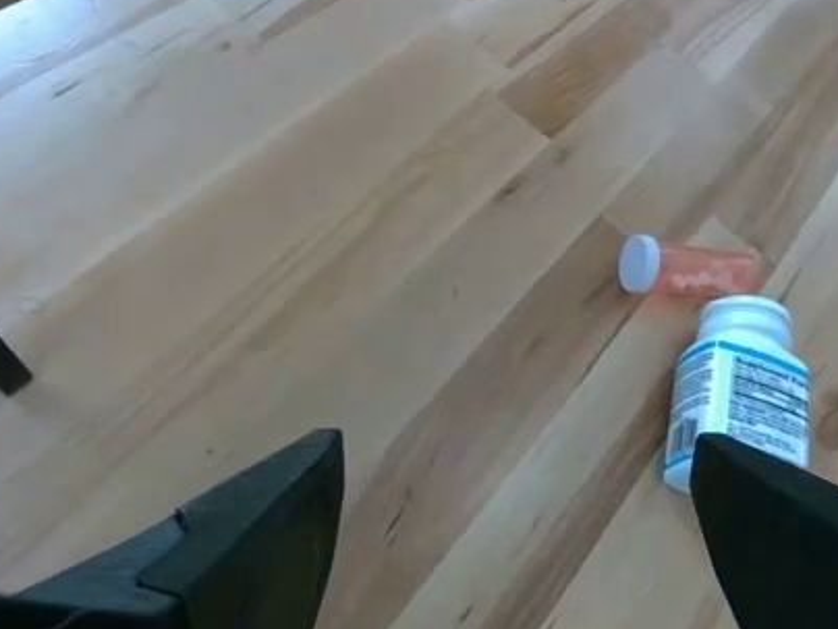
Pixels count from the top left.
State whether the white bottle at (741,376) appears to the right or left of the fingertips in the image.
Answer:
Right
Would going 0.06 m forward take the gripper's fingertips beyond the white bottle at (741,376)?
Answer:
No
